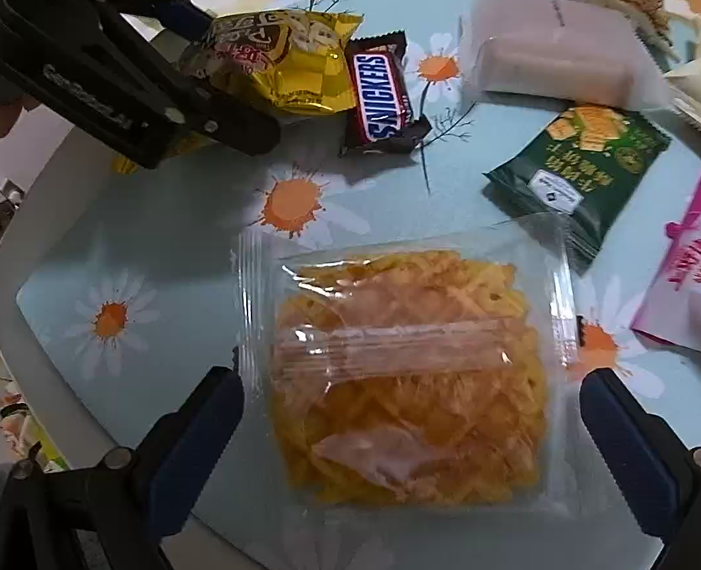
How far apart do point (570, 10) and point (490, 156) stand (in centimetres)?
9.3

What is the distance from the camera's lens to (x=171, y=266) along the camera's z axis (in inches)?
6.52

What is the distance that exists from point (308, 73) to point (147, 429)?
15.4 cm

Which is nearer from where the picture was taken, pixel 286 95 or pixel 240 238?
pixel 286 95

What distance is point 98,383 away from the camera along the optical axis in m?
0.15

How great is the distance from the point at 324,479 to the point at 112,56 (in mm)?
139

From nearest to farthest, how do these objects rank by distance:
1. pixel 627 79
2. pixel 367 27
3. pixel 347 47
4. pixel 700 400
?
pixel 700 400 → pixel 627 79 → pixel 347 47 → pixel 367 27

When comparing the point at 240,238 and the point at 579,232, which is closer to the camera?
the point at 579,232

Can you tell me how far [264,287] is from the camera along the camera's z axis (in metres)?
0.15

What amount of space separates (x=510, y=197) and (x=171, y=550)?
0.630ft

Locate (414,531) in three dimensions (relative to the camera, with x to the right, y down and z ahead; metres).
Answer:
(0.018, 0.081, 0.111)

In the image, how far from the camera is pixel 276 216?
0.538 feet

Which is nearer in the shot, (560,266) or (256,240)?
(560,266)

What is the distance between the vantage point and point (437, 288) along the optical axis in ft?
0.38

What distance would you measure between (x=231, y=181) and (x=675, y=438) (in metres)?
0.19

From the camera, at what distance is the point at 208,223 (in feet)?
0.56

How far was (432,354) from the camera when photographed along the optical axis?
10.7 cm

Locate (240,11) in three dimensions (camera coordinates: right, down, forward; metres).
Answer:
(-0.184, -0.403, 0.482)

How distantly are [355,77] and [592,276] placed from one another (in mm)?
130

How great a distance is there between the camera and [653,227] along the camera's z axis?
13.0 centimetres

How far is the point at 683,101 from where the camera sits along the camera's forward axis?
4.83 inches

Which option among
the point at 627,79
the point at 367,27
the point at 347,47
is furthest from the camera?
the point at 367,27

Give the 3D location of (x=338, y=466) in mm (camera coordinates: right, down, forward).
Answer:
(-5, 50, 102)
